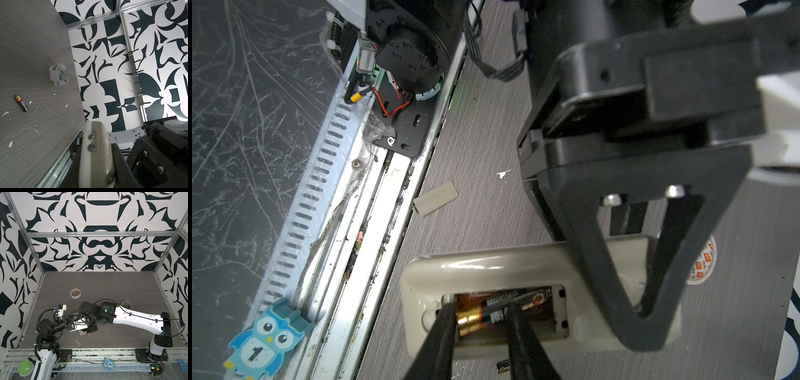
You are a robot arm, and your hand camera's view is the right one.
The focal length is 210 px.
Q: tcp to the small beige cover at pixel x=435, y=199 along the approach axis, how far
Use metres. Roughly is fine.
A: 0.19
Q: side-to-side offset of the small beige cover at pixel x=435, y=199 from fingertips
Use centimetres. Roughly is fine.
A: 6 to the left
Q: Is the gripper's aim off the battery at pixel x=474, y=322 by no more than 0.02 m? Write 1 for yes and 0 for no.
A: 1
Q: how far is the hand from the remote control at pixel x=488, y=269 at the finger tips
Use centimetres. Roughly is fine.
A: 2
